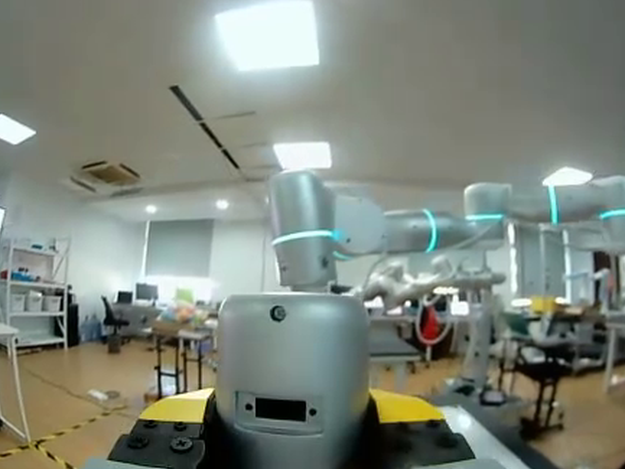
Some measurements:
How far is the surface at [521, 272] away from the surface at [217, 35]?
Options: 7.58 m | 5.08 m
5.08 m
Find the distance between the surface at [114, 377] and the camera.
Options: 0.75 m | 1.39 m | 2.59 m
2.59 m
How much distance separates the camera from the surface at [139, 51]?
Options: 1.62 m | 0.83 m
1.62 m
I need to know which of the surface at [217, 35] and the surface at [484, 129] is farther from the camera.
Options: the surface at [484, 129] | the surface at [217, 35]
the surface at [484, 129]
